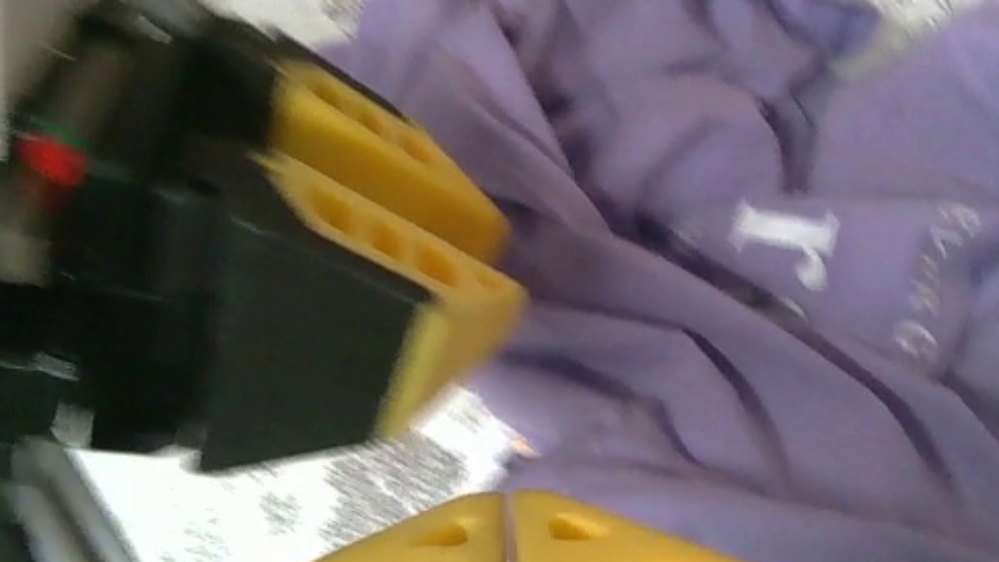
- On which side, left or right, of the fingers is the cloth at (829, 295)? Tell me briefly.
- Right, I think.
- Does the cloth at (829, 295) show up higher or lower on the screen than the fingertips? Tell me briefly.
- The cloth at (829, 295) is higher in the picture.
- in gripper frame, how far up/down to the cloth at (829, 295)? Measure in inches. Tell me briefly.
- It's 2.4 inches down in the gripper's frame.
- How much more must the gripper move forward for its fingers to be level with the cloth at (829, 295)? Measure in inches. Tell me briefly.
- 6.1 inches from the fingertips.
